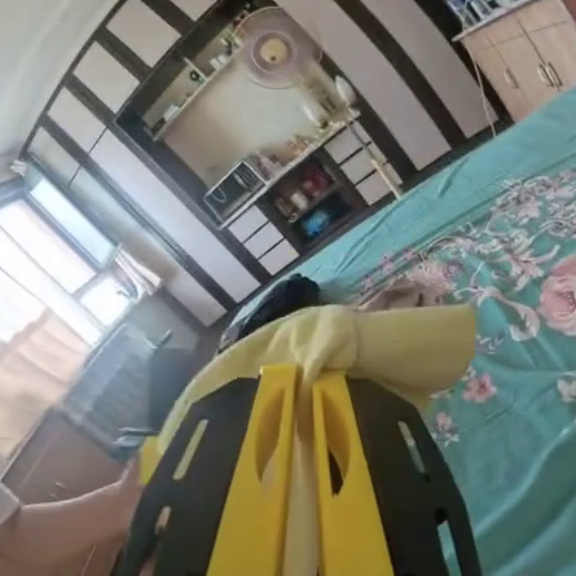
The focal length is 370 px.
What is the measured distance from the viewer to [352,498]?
66 millimetres

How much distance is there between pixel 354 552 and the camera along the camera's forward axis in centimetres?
5.5

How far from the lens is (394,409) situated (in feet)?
0.296

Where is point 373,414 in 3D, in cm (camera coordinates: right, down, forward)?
(2.2, 3.2, 8.9)

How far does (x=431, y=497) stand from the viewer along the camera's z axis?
0.065 metres

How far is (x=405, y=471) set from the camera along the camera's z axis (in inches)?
2.83

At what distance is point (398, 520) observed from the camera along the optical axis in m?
0.061

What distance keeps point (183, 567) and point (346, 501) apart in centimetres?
3.5

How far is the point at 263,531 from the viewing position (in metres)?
0.060

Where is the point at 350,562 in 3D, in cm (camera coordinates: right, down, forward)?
(1.1, 4.9, 5.3)

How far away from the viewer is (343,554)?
0.055 m
